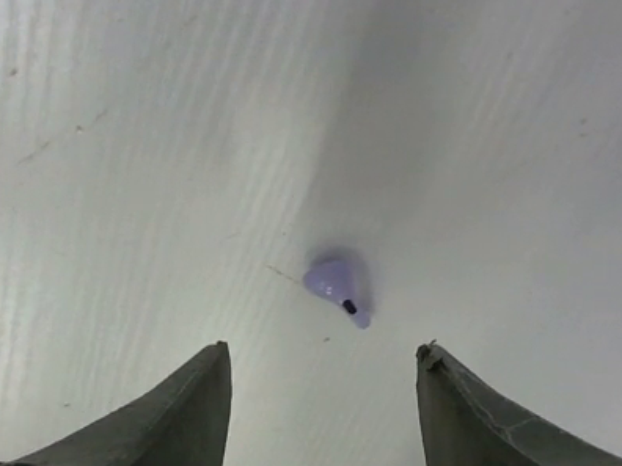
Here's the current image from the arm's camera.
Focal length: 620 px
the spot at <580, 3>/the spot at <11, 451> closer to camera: spot at <580, 3>
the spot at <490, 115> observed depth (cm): 17.6
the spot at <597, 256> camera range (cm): 20.5
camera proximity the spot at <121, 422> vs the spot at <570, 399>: spot at <121, 422>
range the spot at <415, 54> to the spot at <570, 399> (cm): 16.2
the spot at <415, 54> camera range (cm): 16.6
